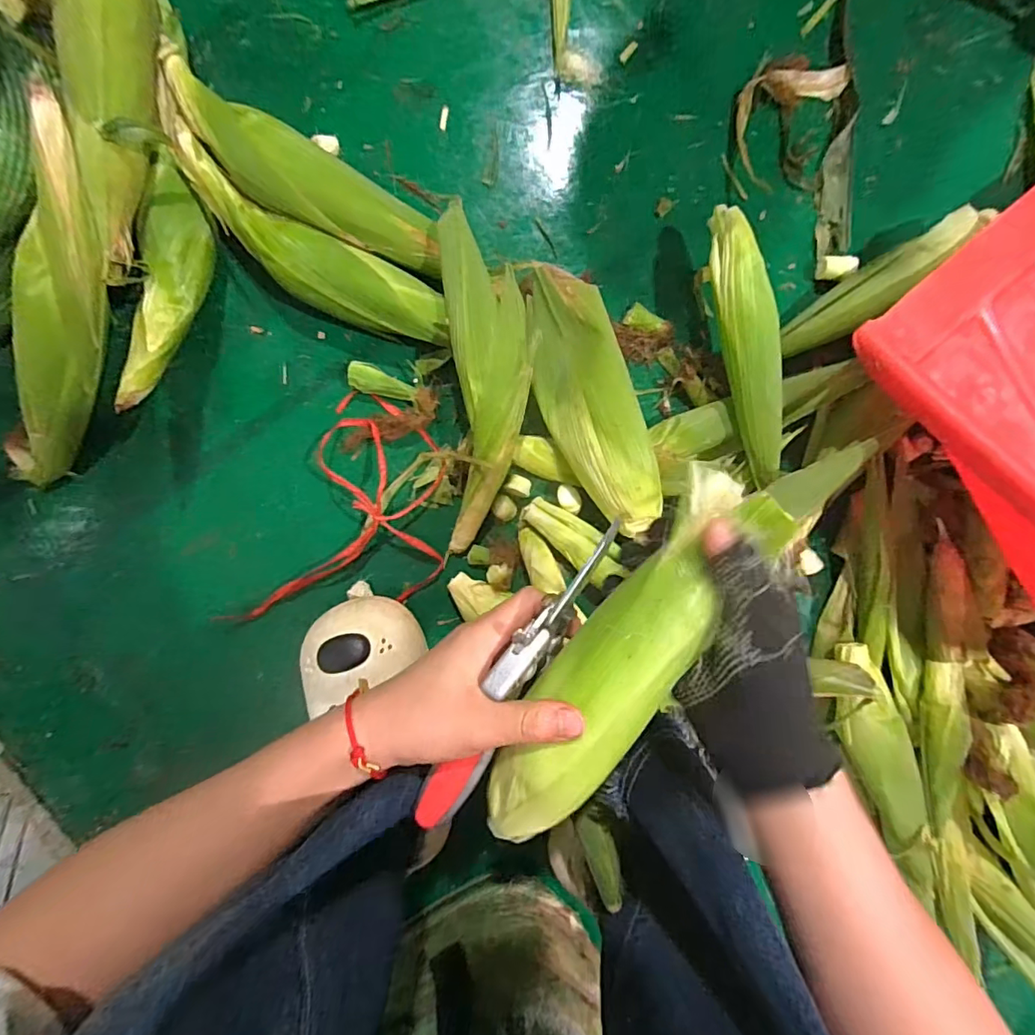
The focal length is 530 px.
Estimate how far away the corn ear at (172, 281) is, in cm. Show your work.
Edges: (165, 149), (131, 408)
Real size ~ 22.5 cm
Size in the image = sqrt((165 - 131)**2 + (408 - 149)**2) = 261 px
Distance = focal length * real size / size in the image = 530 * 22.5 / 261 = 45.7 cm
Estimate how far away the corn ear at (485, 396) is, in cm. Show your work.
Edges: (454, 198), (467, 550)
Real size ~ 31.8 cm
Size in the image = sqrt((467 - 454)**2 + (550 - 198)**2) = 352 px
Distance = focal length * real size / size in the image = 530 * 31.8 / 352 = 47.9 cm
